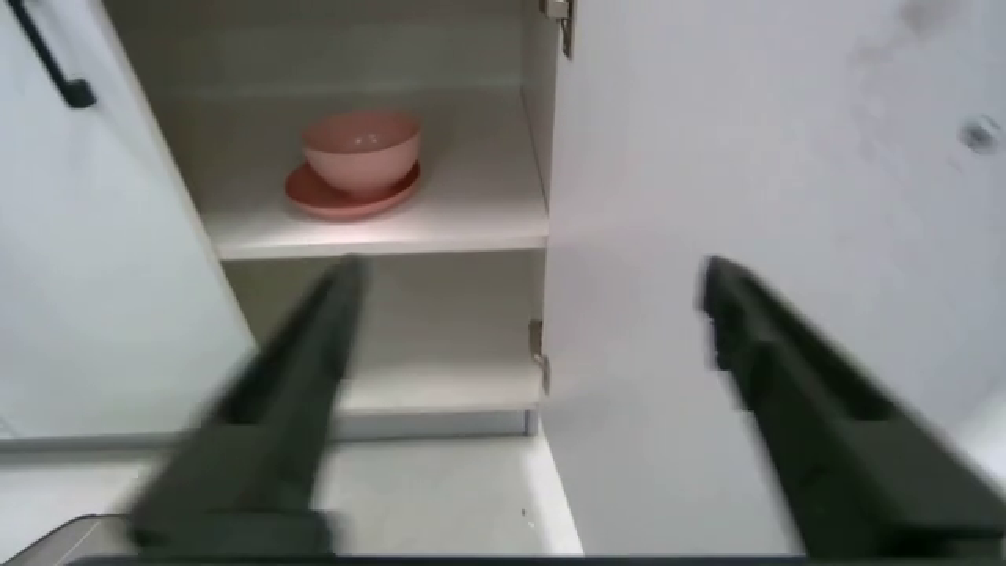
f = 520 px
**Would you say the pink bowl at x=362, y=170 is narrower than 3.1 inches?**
no

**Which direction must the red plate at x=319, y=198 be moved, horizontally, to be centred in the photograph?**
right

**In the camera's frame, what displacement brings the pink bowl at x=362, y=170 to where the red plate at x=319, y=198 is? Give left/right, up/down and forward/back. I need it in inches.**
left: 2.2 inches, then down: 1.1 inches, then forward: 0.9 inches

